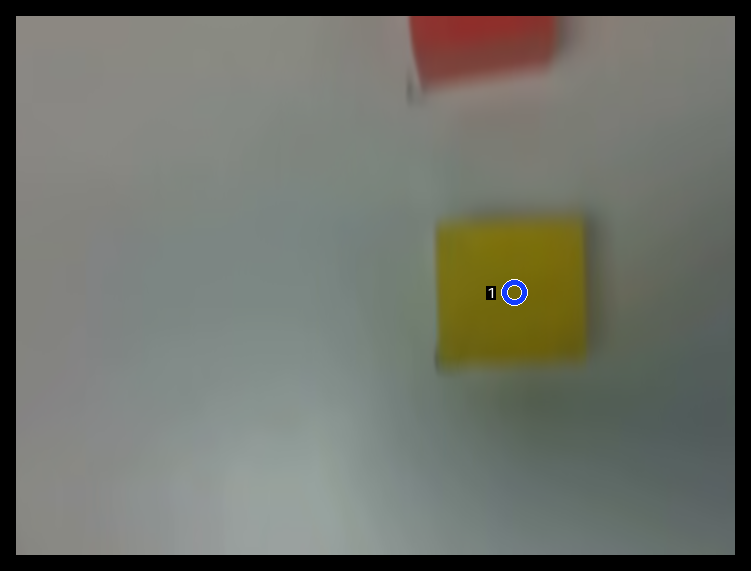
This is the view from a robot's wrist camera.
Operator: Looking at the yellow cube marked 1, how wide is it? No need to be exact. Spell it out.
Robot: four centimetres
